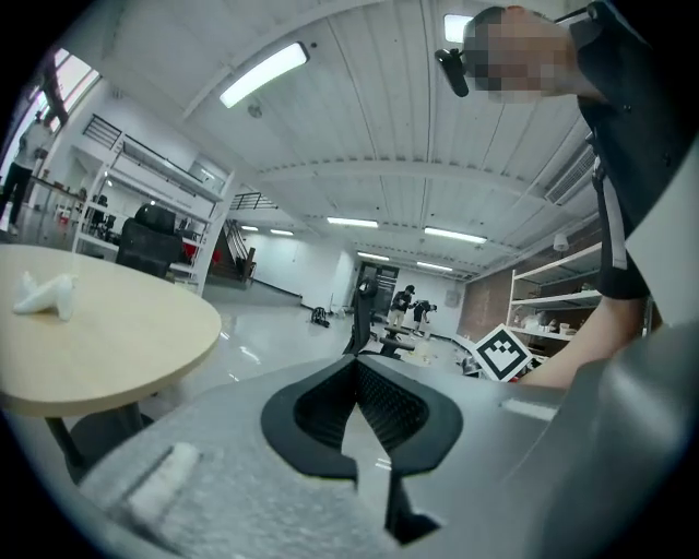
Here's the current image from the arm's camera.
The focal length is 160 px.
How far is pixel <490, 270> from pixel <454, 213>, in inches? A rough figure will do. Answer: 112 inches.
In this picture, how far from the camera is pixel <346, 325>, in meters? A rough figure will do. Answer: 4.49 meters.
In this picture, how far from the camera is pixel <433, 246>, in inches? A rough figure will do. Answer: 178 inches.
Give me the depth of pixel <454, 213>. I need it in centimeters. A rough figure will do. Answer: 273 centimeters.
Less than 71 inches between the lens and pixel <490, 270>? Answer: No.
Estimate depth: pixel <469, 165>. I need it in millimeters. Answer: 1637 millimeters.
